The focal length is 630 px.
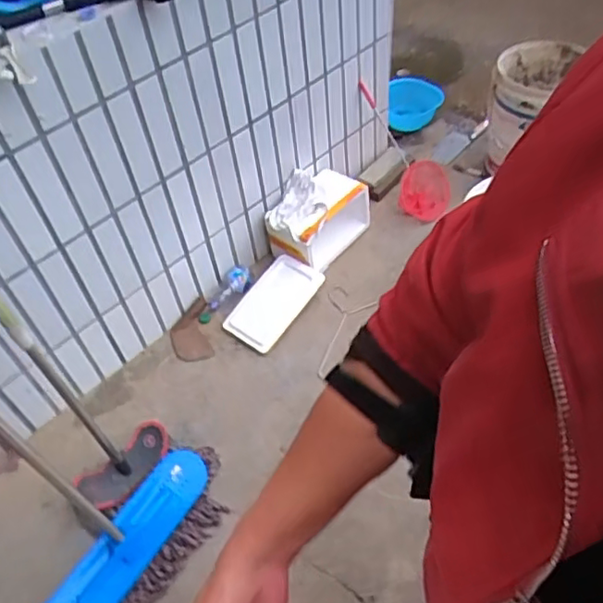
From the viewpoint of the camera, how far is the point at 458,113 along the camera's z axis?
1.919 meters

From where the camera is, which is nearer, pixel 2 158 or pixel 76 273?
pixel 2 158

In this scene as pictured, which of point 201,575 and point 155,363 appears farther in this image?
point 155,363

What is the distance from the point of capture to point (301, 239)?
159.9 cm

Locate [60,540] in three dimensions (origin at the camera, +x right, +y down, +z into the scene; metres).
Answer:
(-0.529, 0.525, 1.374)

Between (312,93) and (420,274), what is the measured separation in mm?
1214

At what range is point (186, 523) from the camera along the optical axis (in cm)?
134.8

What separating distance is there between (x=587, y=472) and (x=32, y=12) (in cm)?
117.7

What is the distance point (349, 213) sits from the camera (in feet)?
5.543

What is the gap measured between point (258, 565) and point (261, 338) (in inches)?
44.82

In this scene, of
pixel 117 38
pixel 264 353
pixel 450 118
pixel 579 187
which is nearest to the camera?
pixel 579 187

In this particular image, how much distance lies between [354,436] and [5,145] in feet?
3.064

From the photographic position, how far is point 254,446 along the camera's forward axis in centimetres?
145.9

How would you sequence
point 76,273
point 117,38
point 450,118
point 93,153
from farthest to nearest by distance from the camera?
1. point 450,118
2. point 76,273
3. point 93,153
4. point 117,38

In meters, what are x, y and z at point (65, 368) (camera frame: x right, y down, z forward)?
(-0.567, 0.161, 1.501)

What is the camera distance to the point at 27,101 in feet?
3.492

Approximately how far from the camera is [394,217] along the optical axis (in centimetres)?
178.7

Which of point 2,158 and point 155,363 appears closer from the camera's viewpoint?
point 2,158

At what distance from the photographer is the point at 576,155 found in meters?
0.250

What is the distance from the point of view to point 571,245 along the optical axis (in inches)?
9.17

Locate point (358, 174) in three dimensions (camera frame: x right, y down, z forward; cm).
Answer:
(16.3, -36.5, 179.6)

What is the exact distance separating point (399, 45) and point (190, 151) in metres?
1.144

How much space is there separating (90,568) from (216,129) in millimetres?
960
